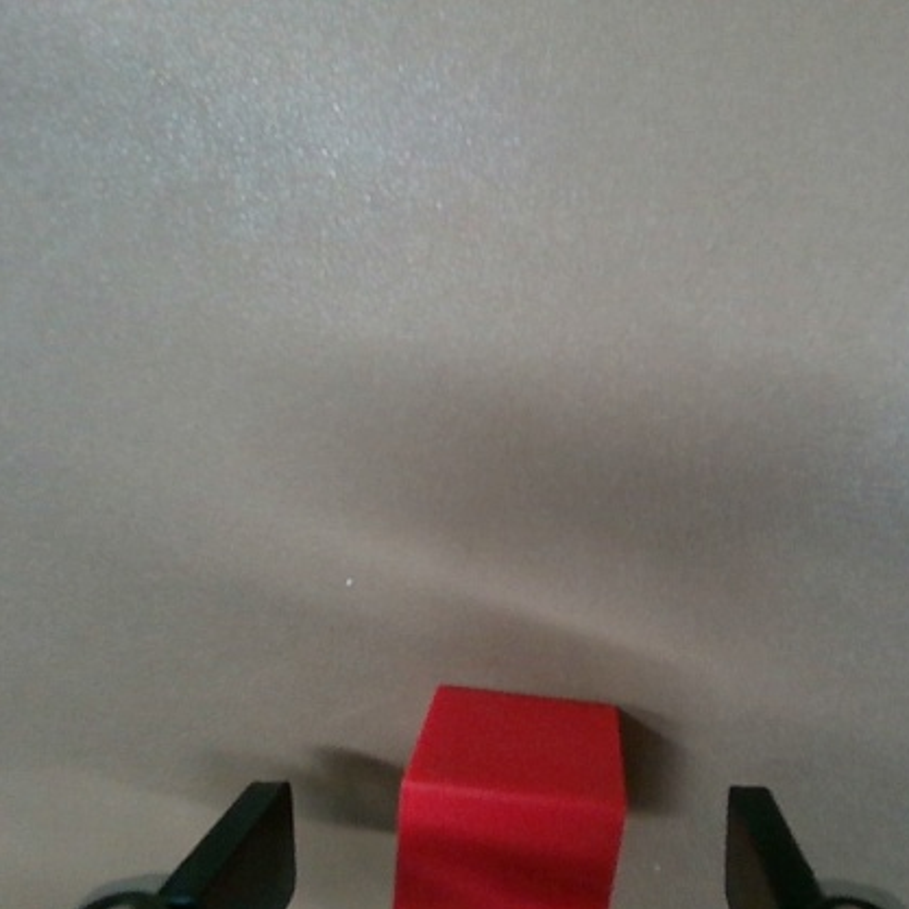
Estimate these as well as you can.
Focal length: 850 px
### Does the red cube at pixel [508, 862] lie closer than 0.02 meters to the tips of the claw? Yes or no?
No

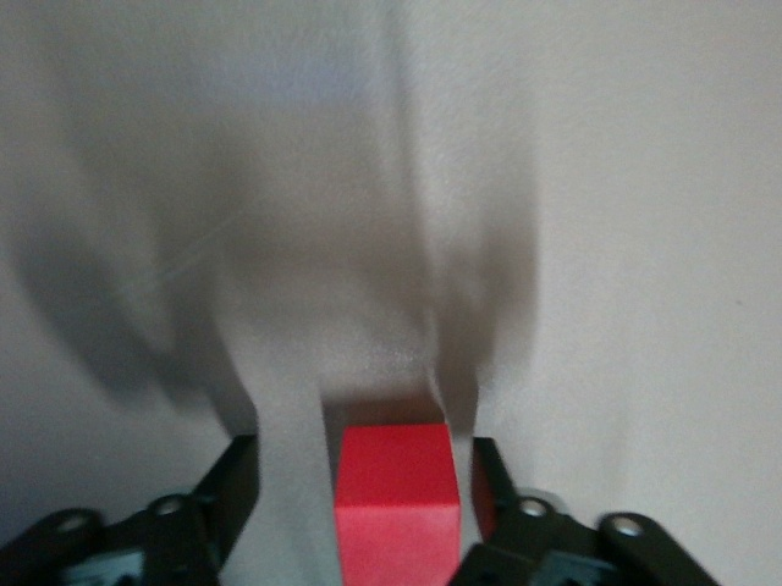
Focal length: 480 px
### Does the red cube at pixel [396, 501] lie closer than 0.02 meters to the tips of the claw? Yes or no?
No

